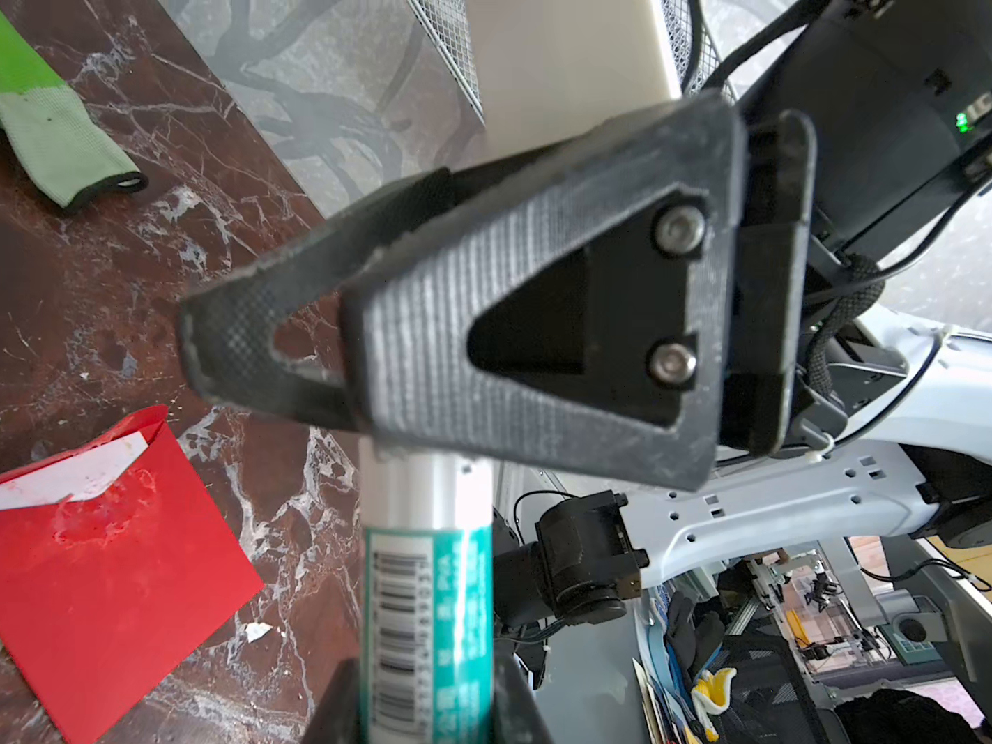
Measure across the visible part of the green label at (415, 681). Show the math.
Physical size ≈ 1.9 cm
Edge pixels: (361, 682), (490, 681)
Apparent size = sqrt((490 - 361)^2 + (682 - 681)^2) = 129 px
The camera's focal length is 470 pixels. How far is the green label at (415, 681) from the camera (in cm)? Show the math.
Depth = focal length * physical size / apparent size = 470 * 1.9 / 129 = 6.9 cm
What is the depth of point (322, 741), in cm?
6.4
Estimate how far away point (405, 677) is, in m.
0.067
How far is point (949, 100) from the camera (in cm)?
11.9
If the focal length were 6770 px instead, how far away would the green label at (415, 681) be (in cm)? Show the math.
Depth = focal length * physical size / apparent size = 6770 * 1.9 / 129 = 99.7 cm
